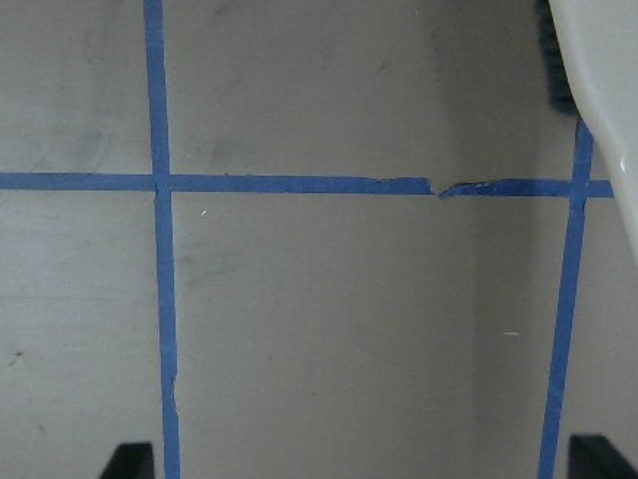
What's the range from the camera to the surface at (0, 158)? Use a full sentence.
The camera sees the surface at (0, 158) at a depth of 38.5 centimetres.
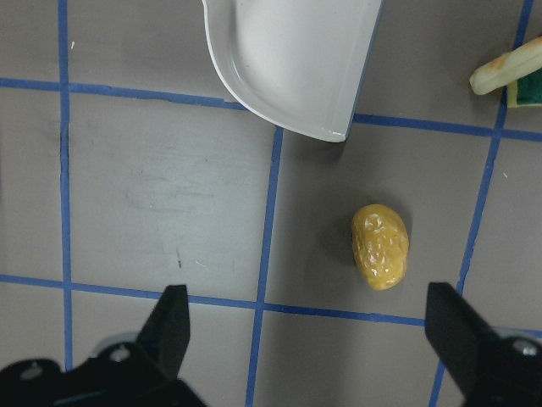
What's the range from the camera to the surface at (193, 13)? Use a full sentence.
The camera sees the surface at (193, 13) at a depth of 43.0 centimetres.
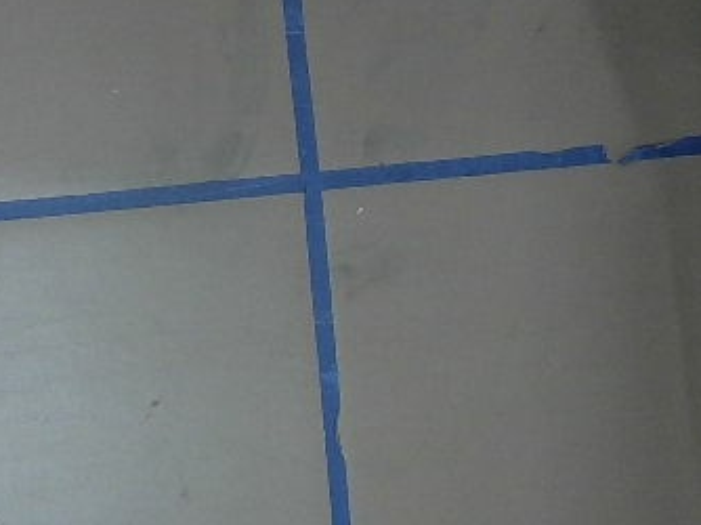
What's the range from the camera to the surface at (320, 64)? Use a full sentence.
The camera sees the surface at (320, 64) at a depth of 49.6 centimetres.
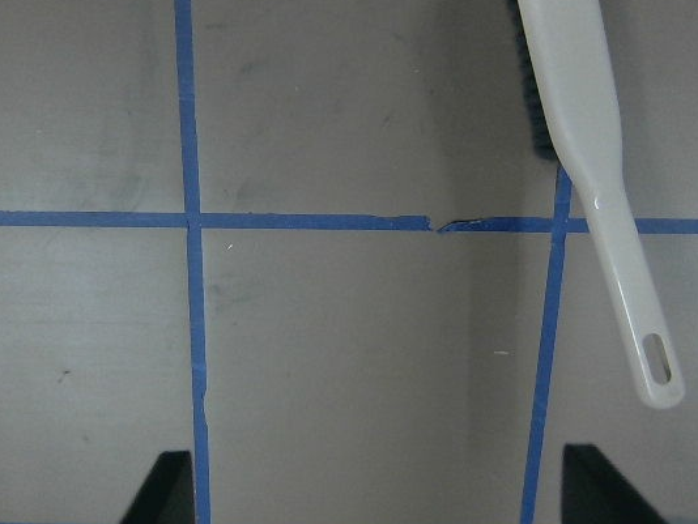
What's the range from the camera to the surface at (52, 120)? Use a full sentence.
The camera sees the surface at (52, 120) at a depth of 37.4 centimetres.
